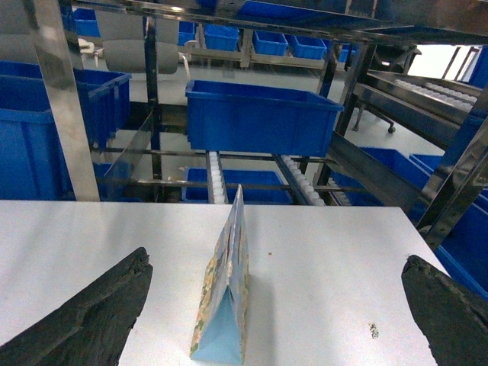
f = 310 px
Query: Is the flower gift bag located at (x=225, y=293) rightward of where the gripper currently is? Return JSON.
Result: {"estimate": false}
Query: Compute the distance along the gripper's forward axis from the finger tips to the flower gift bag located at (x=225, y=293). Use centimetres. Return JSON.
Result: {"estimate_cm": 8.8}
